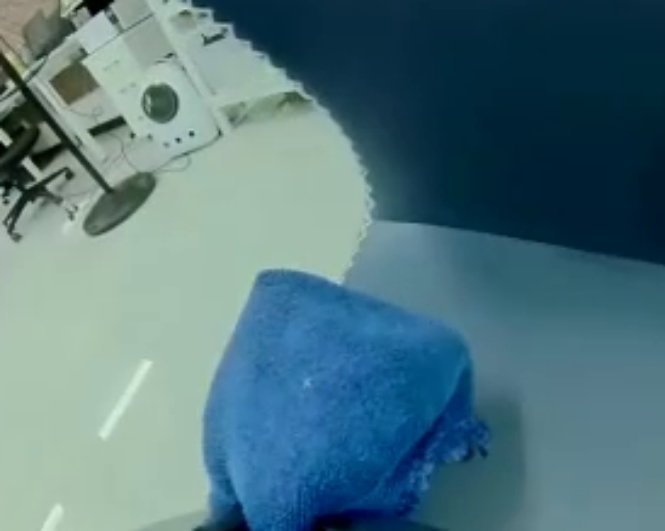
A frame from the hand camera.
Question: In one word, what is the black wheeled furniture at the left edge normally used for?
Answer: Sitting

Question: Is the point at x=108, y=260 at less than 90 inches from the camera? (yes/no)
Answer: yes

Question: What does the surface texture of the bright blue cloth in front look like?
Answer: Soft and fuzzy, like terry cloth

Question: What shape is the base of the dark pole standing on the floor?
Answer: Round, like a disc

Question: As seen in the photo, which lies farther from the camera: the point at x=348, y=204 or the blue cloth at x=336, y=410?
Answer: point at x=348, y=204

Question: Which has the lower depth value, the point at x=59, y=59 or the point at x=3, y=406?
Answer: point at x=3, y=406

